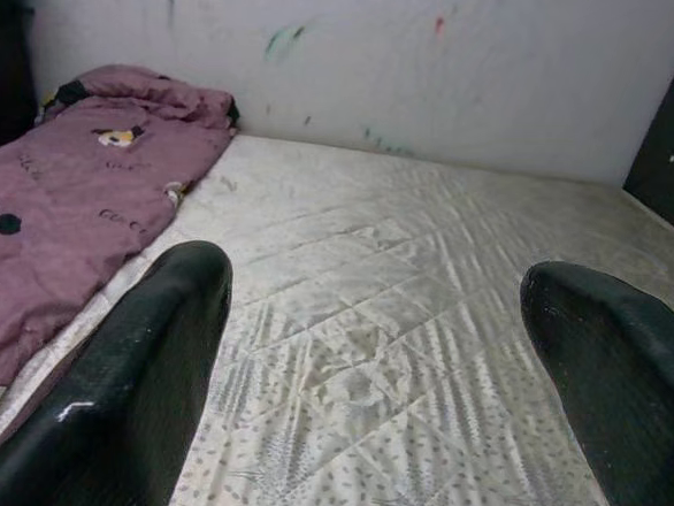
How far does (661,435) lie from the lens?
0.062 meters

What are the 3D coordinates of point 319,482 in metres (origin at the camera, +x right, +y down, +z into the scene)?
(-0.019, 0.243, 0.497)

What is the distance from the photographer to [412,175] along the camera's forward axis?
1.304m

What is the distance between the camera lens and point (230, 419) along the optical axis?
55.4 centimetres

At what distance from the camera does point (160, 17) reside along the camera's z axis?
1.283 meters

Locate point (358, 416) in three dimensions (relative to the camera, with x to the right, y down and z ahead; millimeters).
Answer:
(26, 202, 577)

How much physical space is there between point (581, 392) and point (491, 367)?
644 millimetres

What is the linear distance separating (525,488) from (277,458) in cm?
27.8

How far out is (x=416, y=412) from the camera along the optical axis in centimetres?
59.2

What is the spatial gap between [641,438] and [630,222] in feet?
4.583

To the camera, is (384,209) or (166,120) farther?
(166,120)

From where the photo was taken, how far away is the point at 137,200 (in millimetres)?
913

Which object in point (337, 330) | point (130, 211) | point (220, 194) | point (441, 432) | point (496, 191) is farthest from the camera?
point (496, 191)

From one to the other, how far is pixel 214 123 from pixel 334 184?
40.1 cm

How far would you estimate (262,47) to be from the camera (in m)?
1.318

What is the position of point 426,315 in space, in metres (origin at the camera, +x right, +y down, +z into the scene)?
(0.146, 0.103, 0.767)

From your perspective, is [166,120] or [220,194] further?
[166,120]

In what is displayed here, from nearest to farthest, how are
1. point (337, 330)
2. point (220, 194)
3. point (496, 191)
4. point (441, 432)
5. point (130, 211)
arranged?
point (441, 432) → point (337, 330) → point (130, 211) → point (220, 194) → point (496, 191)

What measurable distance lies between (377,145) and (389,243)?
579mm

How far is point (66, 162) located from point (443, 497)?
978 millimetres

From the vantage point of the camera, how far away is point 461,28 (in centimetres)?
128.0

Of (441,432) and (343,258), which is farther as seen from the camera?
(343,258)

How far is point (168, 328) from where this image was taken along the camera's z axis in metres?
0.070
